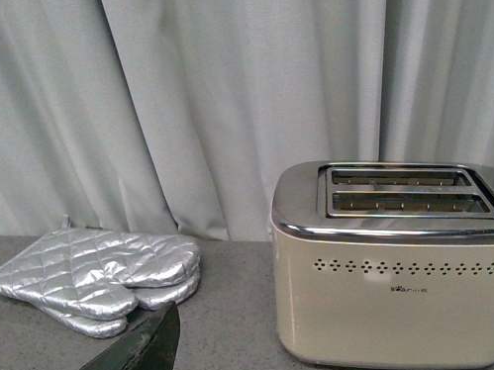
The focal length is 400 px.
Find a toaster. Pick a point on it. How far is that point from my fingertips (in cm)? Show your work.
Where the fingertips would meet: at (332, 311), depth ≈ 10.0 cm
Toaster: at (403, 258), depth ≈ 32.6 cm
Ahead = object depth − fingertip depth = 32.6 − 10.0 = 22.6 cm
Right of the fingertips ≈ 7.6 cm
Down from the fingertips ≈ 0.7 cm
Total distance = √(ahead² + right² + down²) = √(22.6² + 7.6² + 0.7²) = 23.9 cm
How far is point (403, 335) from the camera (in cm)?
37.2
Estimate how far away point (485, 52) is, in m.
0.50
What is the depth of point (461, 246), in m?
0.32
